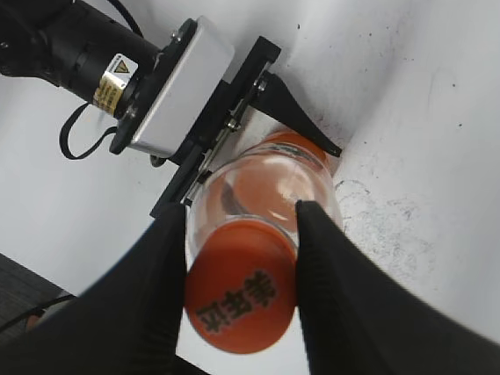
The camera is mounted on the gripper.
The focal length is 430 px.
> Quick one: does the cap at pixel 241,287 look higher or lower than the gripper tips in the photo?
lower
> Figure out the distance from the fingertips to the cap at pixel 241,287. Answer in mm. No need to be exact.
approx. 17 mm
